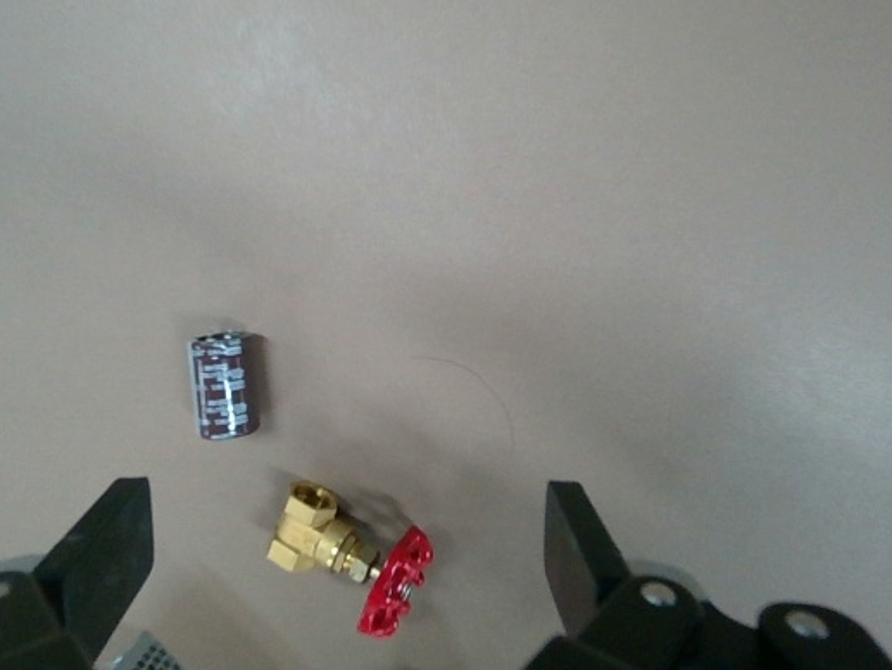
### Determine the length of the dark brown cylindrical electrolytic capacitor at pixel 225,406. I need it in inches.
close to 1.9in

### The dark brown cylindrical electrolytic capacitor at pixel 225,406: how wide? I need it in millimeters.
Approximately 25mm.

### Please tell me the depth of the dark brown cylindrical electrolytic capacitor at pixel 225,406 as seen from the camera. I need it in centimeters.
It's about 30.7cm away.

